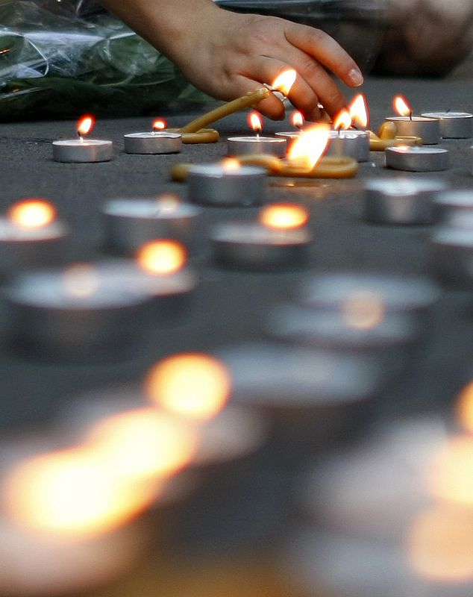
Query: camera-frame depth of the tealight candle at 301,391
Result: The camera is 36.3 cm from the tealight candle at 301,391.
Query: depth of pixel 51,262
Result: The camera is 45.5 cm from pixel 51,262.
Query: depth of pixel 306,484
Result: The camera is 35.0 cm from pixel 306,484.
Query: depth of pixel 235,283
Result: The camera is 45.0 cm from pixel 235,283.
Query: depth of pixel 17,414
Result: The camera is 37.2 cm from pixel 17,414.
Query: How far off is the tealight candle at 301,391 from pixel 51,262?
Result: Close to 11.9 cm.
